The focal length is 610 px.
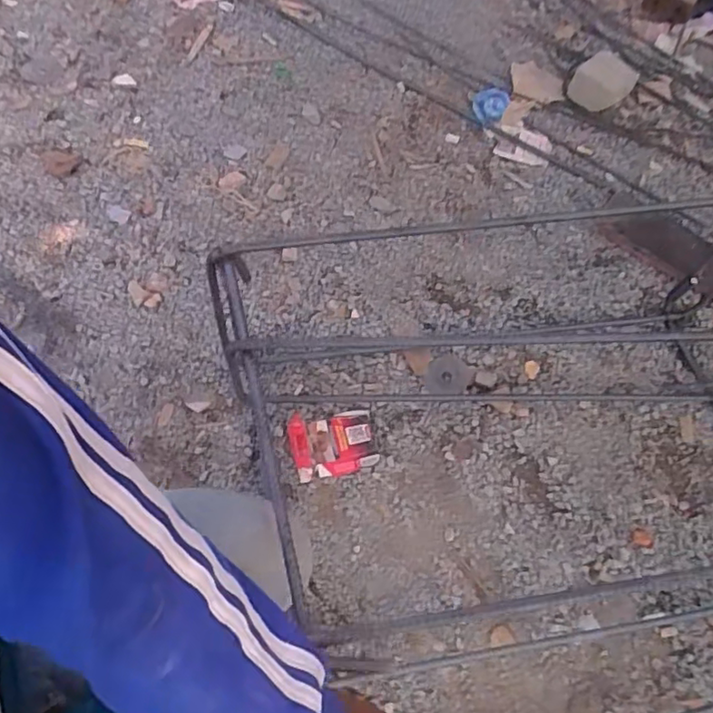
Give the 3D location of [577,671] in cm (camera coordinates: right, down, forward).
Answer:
(25.6, 36.5, 70.8)

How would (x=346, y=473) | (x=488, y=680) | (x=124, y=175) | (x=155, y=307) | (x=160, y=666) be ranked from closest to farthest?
1. (x=160, y=666)
2. (x=488, y=680)
3. (x=346, y=473)
4. (x=155, y=307)
5. (x=124, y=175)

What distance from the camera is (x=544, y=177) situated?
1.111 m

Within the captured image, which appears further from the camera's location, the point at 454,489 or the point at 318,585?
the point at 454,489

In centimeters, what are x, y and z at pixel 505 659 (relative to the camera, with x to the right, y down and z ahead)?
(17.3, 35.1, 71.1)

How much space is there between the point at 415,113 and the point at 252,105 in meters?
0.306

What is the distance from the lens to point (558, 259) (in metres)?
1.012

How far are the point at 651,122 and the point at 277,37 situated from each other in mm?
750

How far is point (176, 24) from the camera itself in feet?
3.890

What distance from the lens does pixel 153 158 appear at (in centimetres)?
102.9

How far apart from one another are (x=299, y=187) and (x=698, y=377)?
691mm

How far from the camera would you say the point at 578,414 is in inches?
34.35

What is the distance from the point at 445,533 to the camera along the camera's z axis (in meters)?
0.774

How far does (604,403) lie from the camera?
2.882 ft

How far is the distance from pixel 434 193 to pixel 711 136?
0.583 metres

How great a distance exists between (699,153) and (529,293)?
0.500 metres

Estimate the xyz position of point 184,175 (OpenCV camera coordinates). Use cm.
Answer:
(-28.7, -30.2, 102.1)

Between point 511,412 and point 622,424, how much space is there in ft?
0.540

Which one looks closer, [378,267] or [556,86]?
[378,267]

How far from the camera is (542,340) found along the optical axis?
923 mm

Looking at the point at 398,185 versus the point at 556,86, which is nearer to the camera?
the point at 398,185

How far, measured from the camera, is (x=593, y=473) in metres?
0.836

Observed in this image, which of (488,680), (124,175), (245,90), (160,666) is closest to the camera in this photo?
(160,666)
